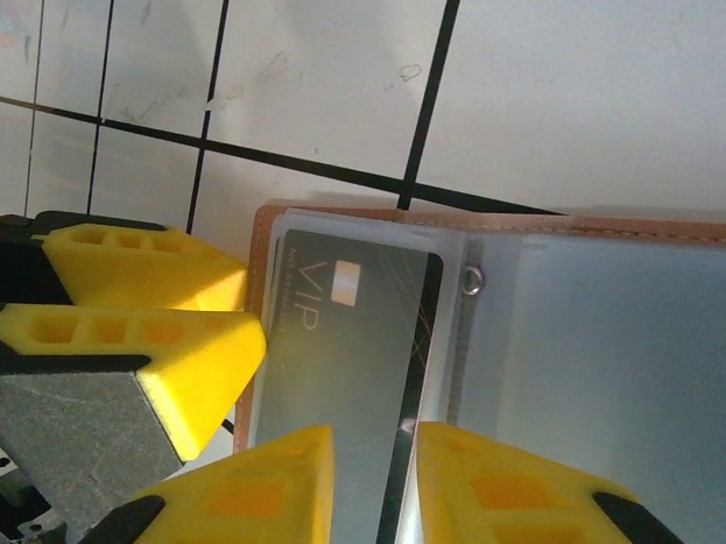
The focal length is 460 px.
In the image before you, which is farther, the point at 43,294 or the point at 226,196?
the point at 226,196

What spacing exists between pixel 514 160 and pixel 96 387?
106 millimetres

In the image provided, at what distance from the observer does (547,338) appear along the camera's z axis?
98mm

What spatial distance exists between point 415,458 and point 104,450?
0.07 metres

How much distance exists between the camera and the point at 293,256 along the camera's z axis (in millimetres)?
135

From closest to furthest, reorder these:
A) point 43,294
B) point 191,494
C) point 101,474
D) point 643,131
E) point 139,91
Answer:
point 191,494
point 643,131
point 101,474
point 43,294
point 139,91

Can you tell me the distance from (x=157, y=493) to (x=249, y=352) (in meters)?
0.07

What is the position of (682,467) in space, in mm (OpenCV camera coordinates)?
(57, 35, 81)

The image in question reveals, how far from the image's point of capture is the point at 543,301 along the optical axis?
0.10 m

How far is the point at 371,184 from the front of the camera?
131 mm

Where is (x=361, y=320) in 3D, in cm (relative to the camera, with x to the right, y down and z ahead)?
(0.0, 1.3, 11.8)

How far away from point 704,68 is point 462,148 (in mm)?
49

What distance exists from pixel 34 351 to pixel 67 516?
0.05 m

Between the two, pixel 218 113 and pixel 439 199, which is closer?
pixel 439 199

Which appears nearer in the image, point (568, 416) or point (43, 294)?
point (568, 416)

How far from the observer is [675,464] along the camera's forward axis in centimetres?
8.2

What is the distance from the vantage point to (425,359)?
107 mm

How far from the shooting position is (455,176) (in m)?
0.12

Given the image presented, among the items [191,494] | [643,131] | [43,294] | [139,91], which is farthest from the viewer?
[139,91]

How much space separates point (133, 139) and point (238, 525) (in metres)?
0.21

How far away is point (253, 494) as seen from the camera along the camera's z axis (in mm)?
70

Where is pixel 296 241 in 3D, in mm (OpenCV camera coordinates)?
(-19, -9, 133)

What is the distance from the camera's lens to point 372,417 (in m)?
0.12
